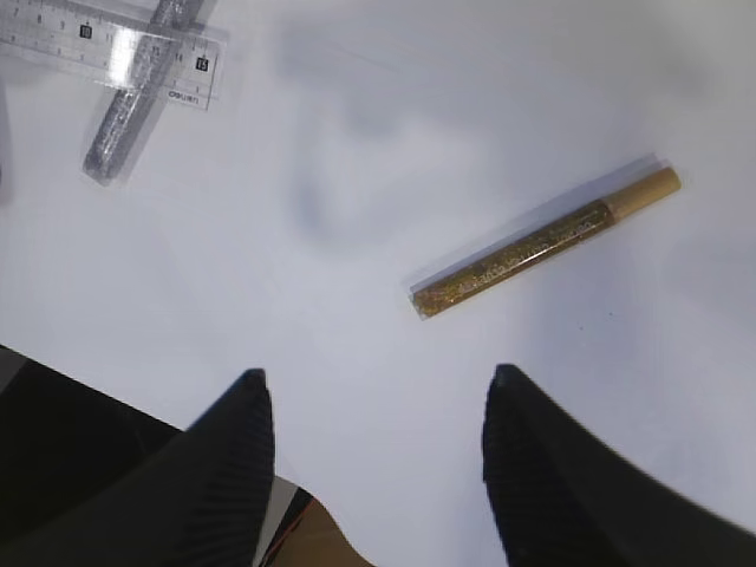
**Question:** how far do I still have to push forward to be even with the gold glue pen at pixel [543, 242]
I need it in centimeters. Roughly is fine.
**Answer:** 14 cm

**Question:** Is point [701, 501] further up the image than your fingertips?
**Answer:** no

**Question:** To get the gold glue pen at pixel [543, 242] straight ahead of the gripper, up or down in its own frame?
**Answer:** down

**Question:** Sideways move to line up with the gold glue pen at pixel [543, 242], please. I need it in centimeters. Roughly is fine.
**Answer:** 8 cm to the right

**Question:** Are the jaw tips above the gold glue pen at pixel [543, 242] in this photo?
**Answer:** no

